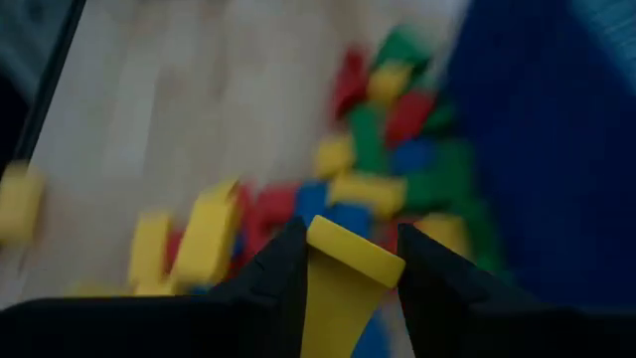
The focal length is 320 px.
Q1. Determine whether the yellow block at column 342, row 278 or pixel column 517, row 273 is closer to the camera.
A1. The nearer one is the yellow block at column 342, row 278.

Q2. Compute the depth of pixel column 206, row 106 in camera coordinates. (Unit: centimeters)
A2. 36.9 centimeters, roughly.

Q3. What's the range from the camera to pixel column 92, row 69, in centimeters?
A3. Roughly 39.8 centimeters from the viewpoint.

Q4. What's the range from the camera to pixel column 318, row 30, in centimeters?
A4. The camera is 43.2 centimeters from pixel column 318, row 30.

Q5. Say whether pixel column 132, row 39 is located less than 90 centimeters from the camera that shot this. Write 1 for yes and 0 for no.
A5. 1

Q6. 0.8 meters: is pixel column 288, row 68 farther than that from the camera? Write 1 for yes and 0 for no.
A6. 0

